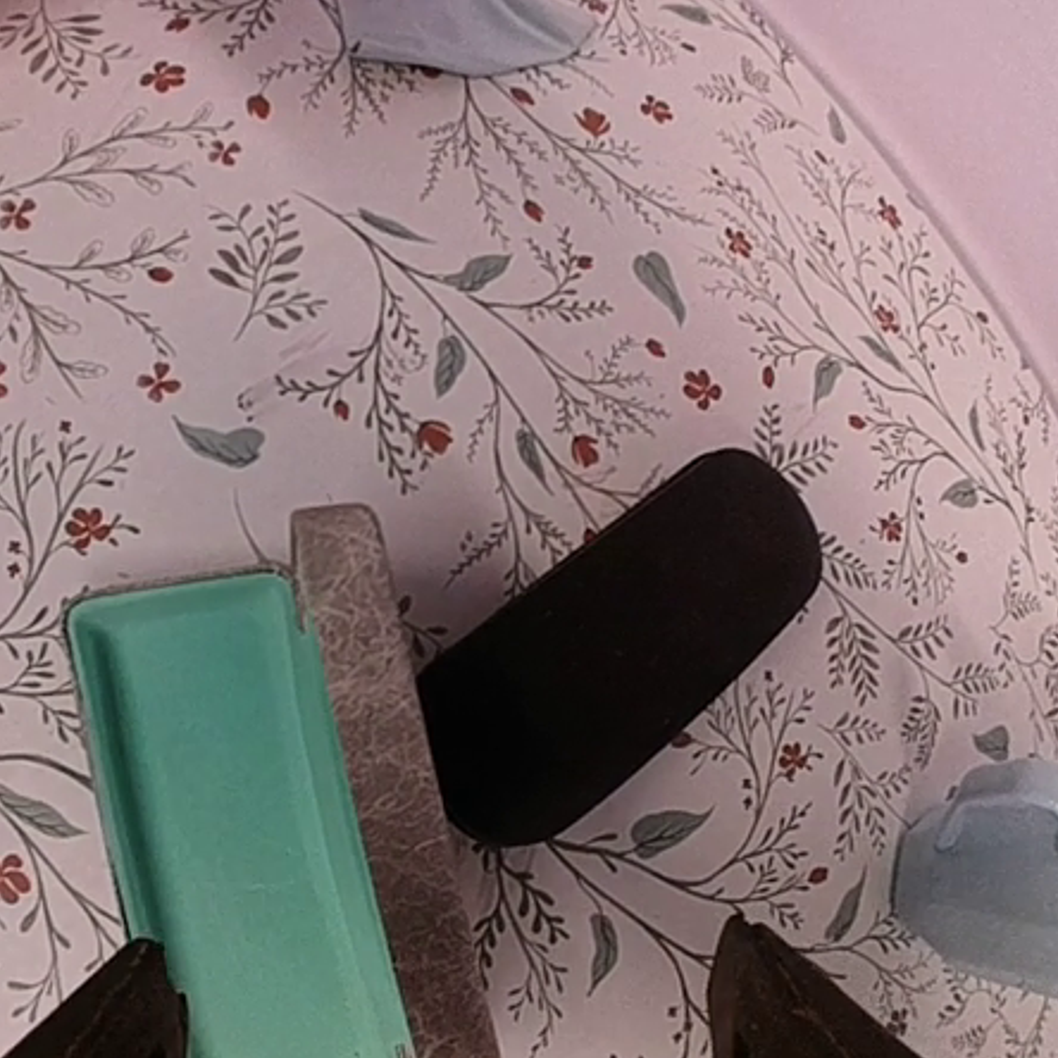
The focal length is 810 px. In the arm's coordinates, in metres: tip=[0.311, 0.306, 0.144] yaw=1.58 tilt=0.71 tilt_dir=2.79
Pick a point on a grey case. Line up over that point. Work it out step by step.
Grey case: at (396, 808)
Spot straight below the gripper: (366, 903)
Offset right in the image ≈ 0.006 m
Offset up in the image ≈ 0.019 m
Image right, in the arm's axes = (cos(yaw), sin(yaw)) = (cos(1.58), sin(1.58)) = (-0.009, 1.000)
Image up, in the arm's axes = (-sin(yaw), cos(yaw)) = (-1.000, -0.009)
Move = offset right × image right + offset up × image up = 0.006 × (-0.009, 1.000) + 0.019 × (-1.000, -0.009) = (-0.019, 0.006) m
Target = tip + move = (0.311, 0.306) + (-0.019, 0.006) = (0.292, 0.312) m
Length of the move = √((-0.019)² + 0.006²) = 0.01992 m
Lined up to begin with (within 0.02 m)? 0.01992 < 0.02, so yes
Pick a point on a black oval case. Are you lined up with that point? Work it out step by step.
Black oval case: at (625, 642)
Spot straight below the gripper: (366, 903)
Offset right in the image ≈ 0.084 m
Offset up in the image ≈ 0.056 m
Image right, in the arm's axes = (cos(yaw), sin(yaw)) = (cos(1.58), sin(1.58)) = (-0.009, 1.000)
Image up, in the arm's axes = (-sin(yaw), cos(yaw)) = (-1.000, -0.009)
Move = offset right × image right + offset up × image up = 0.084 × (-0.009, 1.000) + 0.056 × (-1.000, -0.009) = (-0.057, 0.083) m
Target = tip + move = (0.311, 0.306) + (-0.057, 0.083) = (0.254, 0.389) m
Length of the move = √((-0.057)² + 0.083²) = 0.101 m
Lined up (within 0.02 m)? 0.101 ≥ 0.02, so no
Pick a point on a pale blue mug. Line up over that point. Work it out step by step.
Pale blue mug: at (1054, 878)
Spot straight below the gripper: (366, 903)
Offset right in the image ≈ 0.215 m
Offset up in the image ≈ -0.028 m, after correcting for the viewing angle (in raw pixels, the point is above the landing spot)
Image right, in the arm's axes = (cos(yaw), sin(yaw)) = (cos(1.58), sin(1.58)) = (-0.009, 1.000)
Image up, in the arm's axes = (-sin(yaw), cos(yaw)) = (-1.000, -0.009)
Move = offset right × image right + offset up × image up = 0.215 × (-0.009, 1.000) + (-0.028) × (-1.000, -0.009) = (0.026, 0.215) m
Target = tip + move = (0.311, 0.306) + (0.026, 0.215) = (0.337, 0.521) m
Length of the move = √(0.026² + 0.215²) = 0.217 m
Lined up to begin with (within 0.02 m)? 0.217 ≥ 0.02, so no
